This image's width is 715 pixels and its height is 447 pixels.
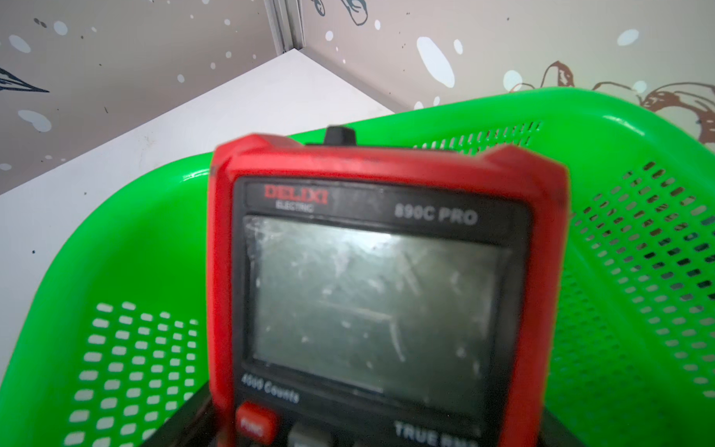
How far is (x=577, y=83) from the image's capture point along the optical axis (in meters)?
0.233

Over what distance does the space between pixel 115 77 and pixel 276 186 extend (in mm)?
431

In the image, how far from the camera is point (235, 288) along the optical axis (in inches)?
2.64

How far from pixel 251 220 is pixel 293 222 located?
11mm

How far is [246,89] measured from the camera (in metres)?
0.357

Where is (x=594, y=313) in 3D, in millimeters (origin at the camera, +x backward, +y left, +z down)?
(-206, -187, 66)

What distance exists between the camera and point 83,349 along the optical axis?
0.401 ft

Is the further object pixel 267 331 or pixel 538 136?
pixel 538 136

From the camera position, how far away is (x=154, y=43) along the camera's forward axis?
341 mm

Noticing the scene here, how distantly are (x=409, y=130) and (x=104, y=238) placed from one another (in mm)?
183

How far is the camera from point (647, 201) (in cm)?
17.7

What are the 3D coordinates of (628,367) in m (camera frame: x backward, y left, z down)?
(-0.187, -0.194, 0.096)

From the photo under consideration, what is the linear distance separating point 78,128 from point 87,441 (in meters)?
0.387

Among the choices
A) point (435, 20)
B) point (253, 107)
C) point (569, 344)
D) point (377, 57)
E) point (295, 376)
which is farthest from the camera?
point (377, 57)

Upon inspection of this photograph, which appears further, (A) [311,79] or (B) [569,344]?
(A) [311,79]

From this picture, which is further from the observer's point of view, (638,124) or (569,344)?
(569,344)

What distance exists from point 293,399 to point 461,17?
33.6 centimetres

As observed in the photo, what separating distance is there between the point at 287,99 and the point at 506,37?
0.256 metres

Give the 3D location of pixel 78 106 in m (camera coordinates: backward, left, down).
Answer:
(-0.325, 0.347, -0.136)

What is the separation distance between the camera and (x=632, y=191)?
0.181 meters

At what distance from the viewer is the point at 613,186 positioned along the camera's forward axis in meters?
0.189

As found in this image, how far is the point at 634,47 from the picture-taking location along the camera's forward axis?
198 mm

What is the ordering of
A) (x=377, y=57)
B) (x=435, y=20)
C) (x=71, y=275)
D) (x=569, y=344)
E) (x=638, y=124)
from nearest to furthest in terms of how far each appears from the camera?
(x=71, y=275) → (x=638, y=124) → (x=569, y=344) → (x=435, y=20) → (x=377, y=57)
